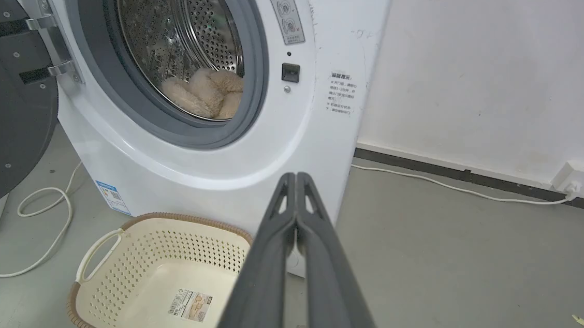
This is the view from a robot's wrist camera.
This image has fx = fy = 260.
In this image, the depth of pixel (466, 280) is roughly 61 cm.
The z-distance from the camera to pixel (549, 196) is 80 cm.
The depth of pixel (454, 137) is 81 cm.
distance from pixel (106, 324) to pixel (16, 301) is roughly 27 cm
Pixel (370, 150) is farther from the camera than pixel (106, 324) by 46 cm.
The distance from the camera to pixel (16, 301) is 52 cm.
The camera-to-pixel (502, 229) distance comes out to 73 cm.
